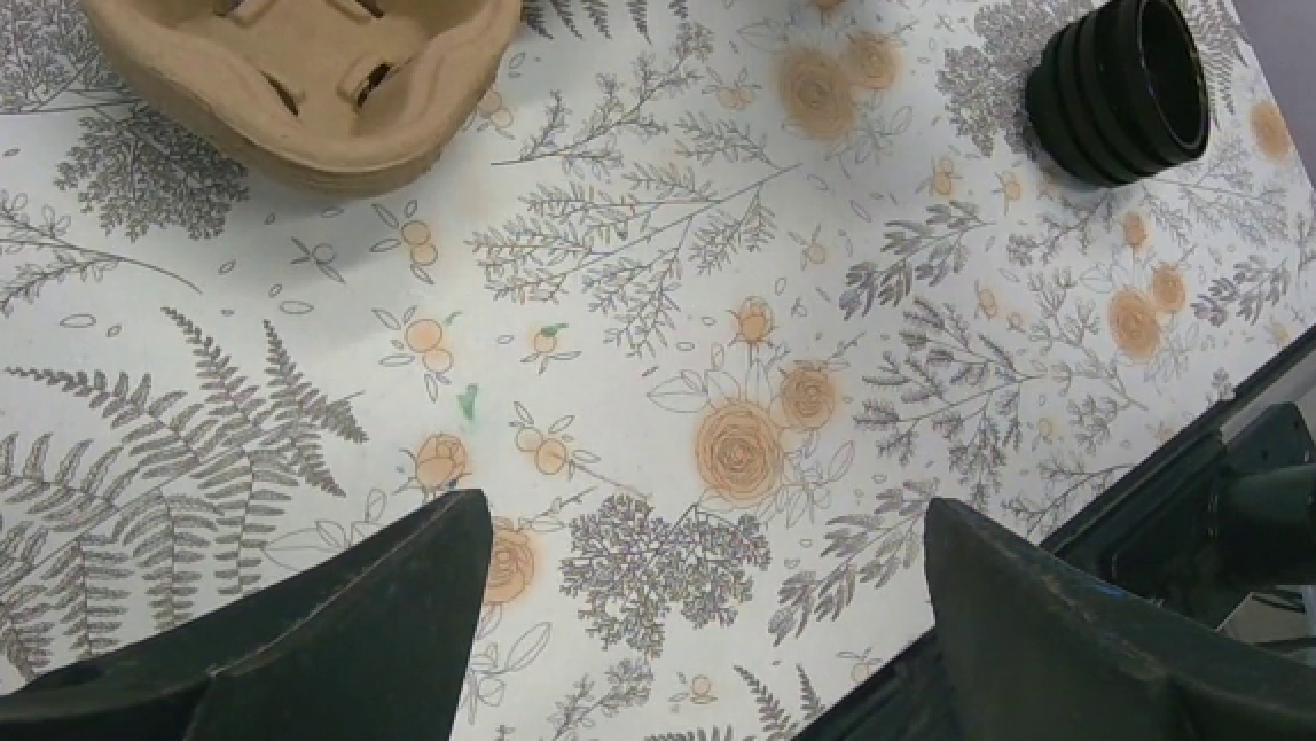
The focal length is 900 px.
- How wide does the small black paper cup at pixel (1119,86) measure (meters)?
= 0.095
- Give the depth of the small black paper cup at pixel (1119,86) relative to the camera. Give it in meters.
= 0.424
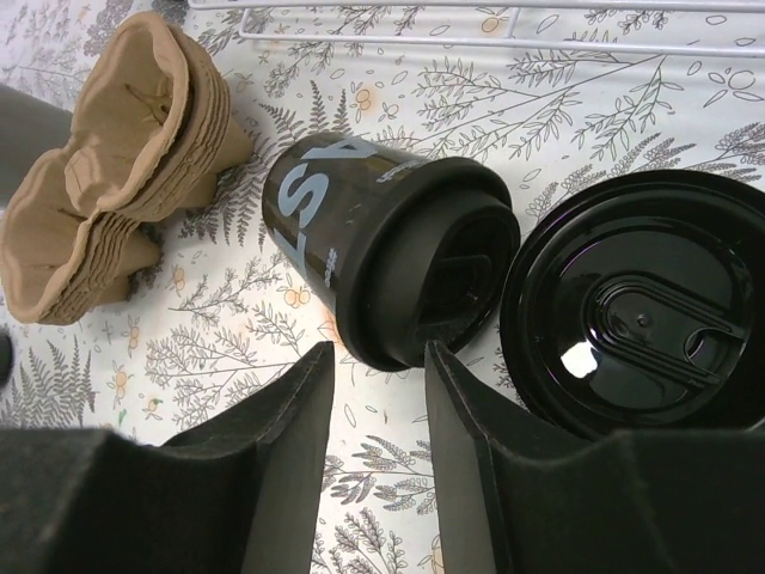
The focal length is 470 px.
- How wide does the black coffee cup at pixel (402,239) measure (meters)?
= 0.078
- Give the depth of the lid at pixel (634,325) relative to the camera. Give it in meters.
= 0.152
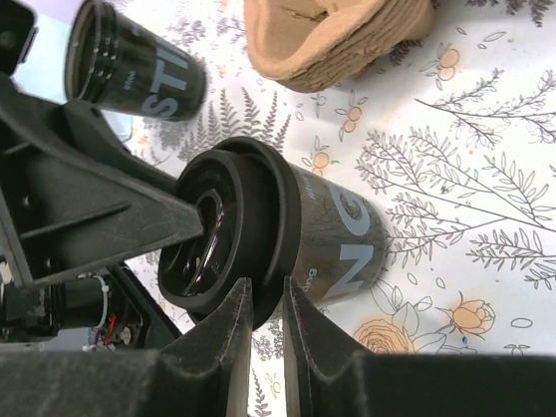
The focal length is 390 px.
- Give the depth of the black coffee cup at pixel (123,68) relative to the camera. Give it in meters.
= 0.309
